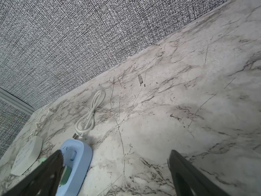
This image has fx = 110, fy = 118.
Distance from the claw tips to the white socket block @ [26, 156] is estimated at 409 mm.
